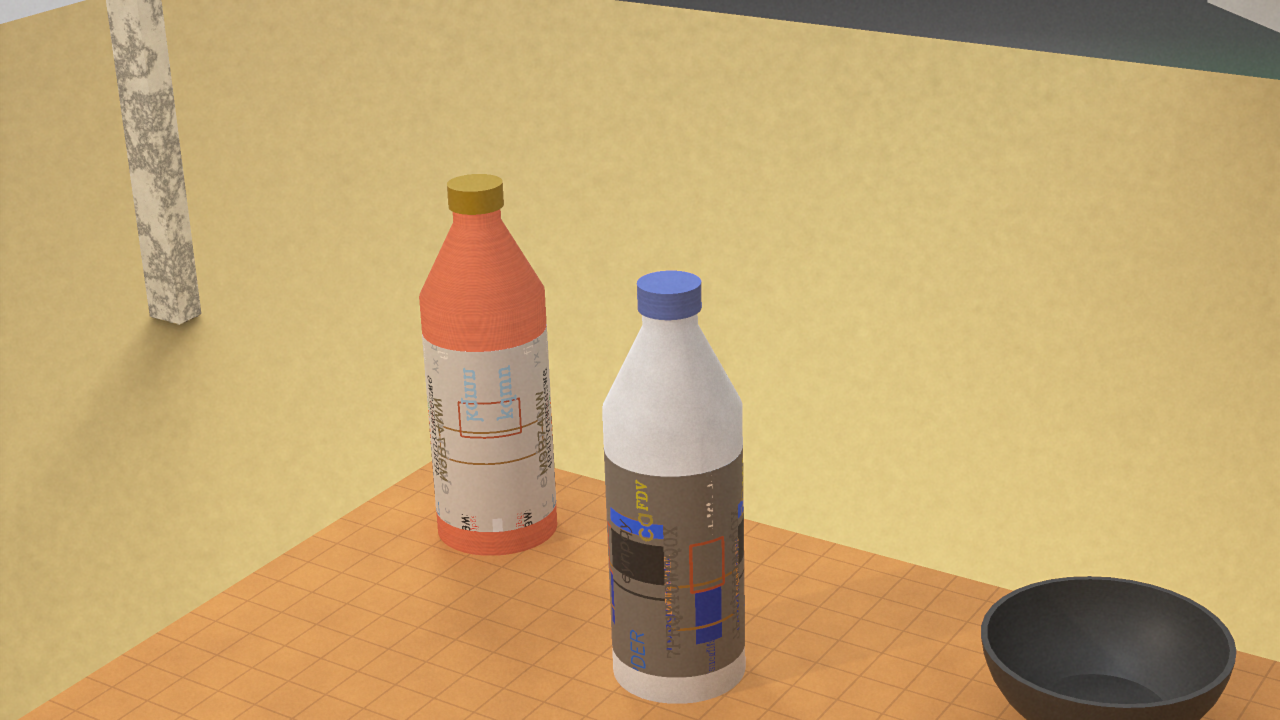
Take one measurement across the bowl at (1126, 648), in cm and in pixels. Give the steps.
True size ≈ 11.6 cm
Edges: (983, 648), (1235, 648)
Size in pixels = 1235 − 983 = 252 px
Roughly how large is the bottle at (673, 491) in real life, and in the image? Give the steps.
True size ≈ 21.5 cm
Edges: (670, 271), (676, 703)
Size in pixels = √((676 − 670)² + (703 − 271)²) = 432 px
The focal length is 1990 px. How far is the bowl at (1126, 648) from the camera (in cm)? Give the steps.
Depth = focal length × true size / size in pixels = 1990 × 11.6 / 252 = 91.6 cm
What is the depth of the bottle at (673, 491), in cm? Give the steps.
Depth = focal length × true size / size in pixels = 1990 × 21.5 / 432 = 99.0 cm
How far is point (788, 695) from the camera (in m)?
0.980
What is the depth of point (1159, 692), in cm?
96.2
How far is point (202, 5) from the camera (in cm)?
623.6
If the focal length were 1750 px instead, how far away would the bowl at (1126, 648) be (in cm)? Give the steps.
Depth = focal length × true size / size in pixels = 1750 × 11.6 / 252 = 80.6 cm
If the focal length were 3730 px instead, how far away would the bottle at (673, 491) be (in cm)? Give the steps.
Depth = focal length × true size / size in pixels = 3730 × 21.5 / 432 = 185.6 cm
